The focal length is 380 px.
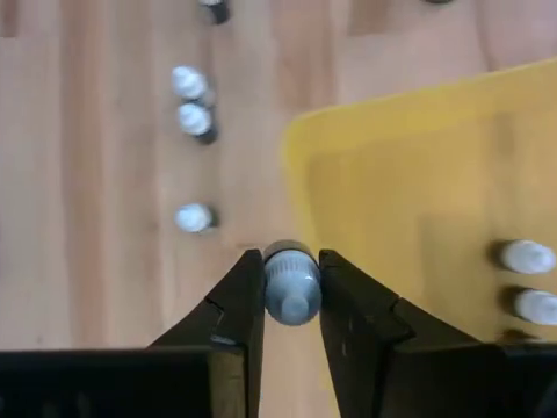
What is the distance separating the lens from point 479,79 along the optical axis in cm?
24.8

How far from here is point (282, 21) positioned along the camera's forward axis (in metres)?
0.273

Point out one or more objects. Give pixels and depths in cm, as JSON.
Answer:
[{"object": "small white-capped dropper bottle", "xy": [291, 286], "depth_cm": 9.1}, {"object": "yellow tray", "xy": [472, 163], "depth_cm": 25.0}]

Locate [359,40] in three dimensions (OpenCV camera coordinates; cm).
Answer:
(5.6, -11.9, 26.6)

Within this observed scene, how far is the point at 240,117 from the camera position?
0.886 feet

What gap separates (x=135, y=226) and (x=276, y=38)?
17.1cm

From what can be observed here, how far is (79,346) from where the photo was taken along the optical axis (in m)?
0.267

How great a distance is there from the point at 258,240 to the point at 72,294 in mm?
144

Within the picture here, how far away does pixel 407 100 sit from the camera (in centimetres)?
25.9

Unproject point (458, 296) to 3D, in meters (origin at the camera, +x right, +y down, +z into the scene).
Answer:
(0.114, 0.055, 0.244)

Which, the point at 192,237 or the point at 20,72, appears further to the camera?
the point at 20,72

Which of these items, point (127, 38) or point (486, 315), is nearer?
point (486, 315)

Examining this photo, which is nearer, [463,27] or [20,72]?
[463,27]

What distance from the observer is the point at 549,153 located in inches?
9.68

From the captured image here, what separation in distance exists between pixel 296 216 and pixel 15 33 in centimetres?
27.5

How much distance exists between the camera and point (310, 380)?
0.816 ft

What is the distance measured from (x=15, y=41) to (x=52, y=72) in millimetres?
46

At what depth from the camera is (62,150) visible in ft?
0.927
